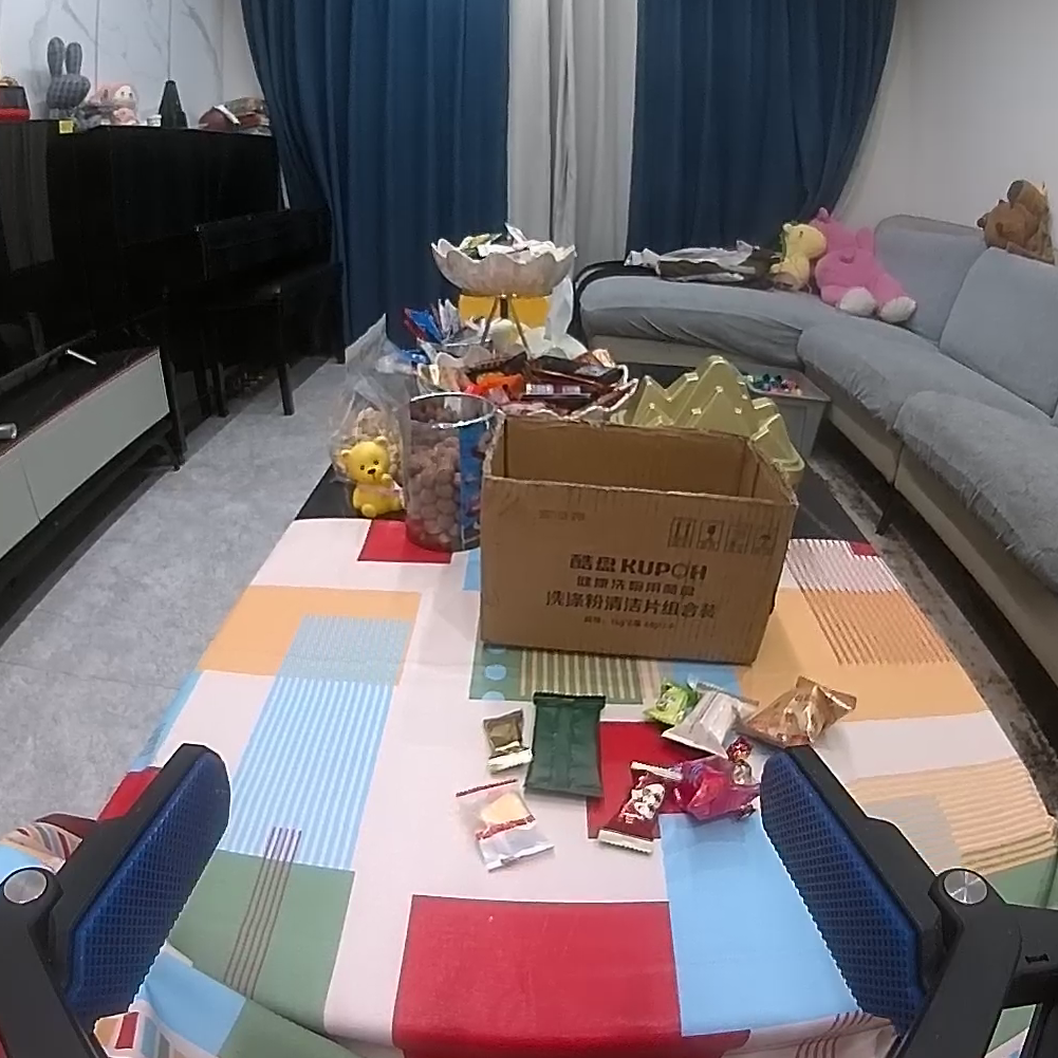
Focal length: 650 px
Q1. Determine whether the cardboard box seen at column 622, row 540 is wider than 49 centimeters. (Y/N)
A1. N

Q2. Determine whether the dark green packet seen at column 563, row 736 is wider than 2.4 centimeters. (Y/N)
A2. Y

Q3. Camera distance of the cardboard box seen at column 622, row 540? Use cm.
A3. 46 centimeters

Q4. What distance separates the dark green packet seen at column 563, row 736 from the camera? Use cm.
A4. 44 centimeters

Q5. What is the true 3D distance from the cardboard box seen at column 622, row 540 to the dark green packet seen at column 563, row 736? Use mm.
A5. 143 millimeters

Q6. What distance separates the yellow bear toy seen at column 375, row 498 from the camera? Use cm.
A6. 71 centimeters

